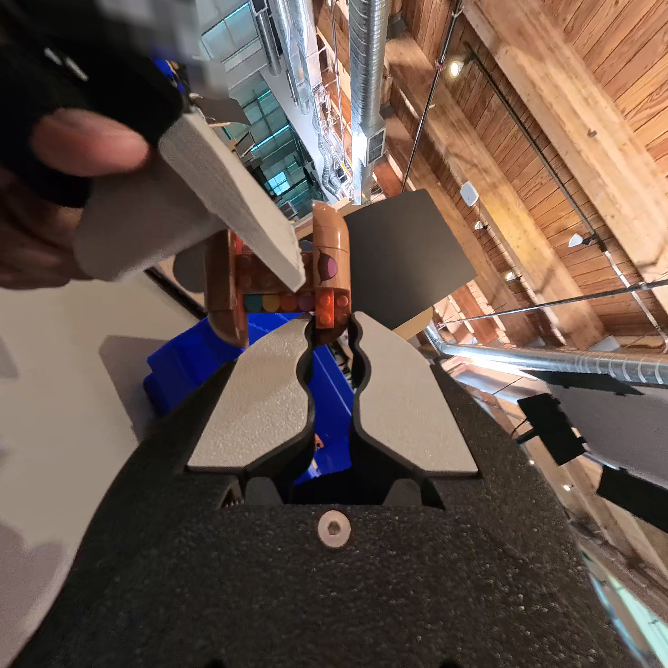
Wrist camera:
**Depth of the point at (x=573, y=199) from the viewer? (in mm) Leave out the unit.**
2667

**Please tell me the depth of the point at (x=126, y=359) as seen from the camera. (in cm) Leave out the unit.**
24.6

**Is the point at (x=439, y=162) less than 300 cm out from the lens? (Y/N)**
N

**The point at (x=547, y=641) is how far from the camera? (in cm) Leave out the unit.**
3.9

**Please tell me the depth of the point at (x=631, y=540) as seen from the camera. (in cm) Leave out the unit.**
480.5

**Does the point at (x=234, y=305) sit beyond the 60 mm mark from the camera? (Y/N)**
Y

